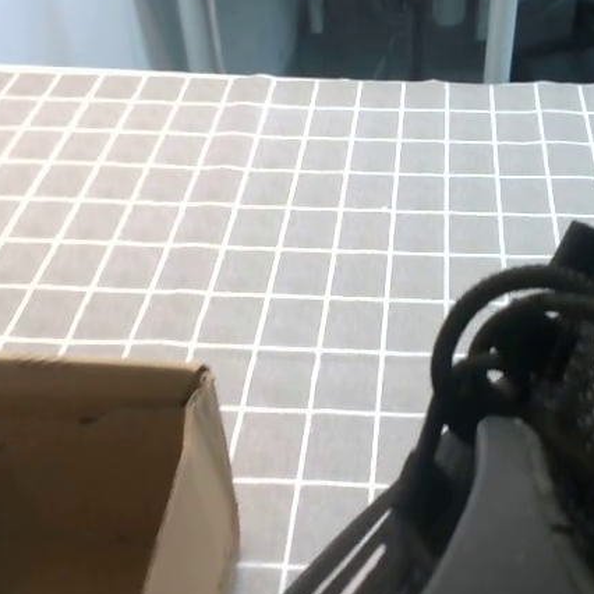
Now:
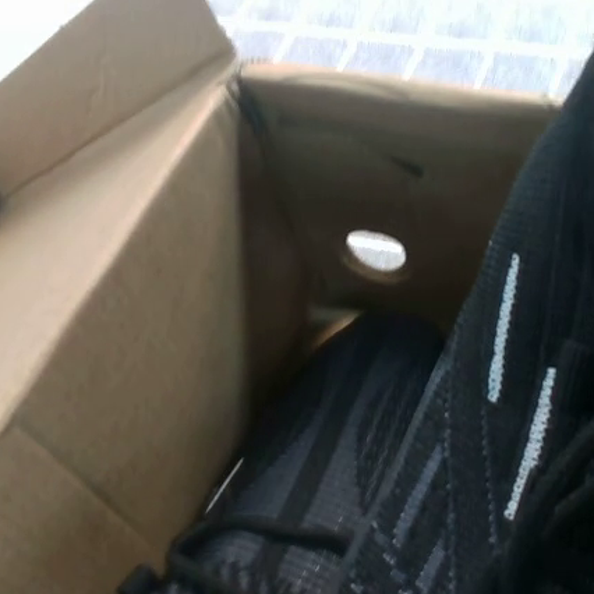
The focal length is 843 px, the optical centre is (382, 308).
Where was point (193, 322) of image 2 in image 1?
out of view
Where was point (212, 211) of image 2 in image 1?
out of view
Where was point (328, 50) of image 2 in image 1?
out of view
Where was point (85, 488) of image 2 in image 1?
out of view
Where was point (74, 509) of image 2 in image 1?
out of view
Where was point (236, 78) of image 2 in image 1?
out of view
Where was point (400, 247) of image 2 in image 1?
out of view
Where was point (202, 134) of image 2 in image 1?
out of view
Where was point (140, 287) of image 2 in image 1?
out of view
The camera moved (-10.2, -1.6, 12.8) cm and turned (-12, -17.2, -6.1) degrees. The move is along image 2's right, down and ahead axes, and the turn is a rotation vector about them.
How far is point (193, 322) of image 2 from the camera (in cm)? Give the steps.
In image 1: out of view, so can't triangulate
Depth ~ 27.6 cm
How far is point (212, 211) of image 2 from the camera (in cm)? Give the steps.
In image 1: out of view, so can't triangulate
Depth ~ 27.4 cm
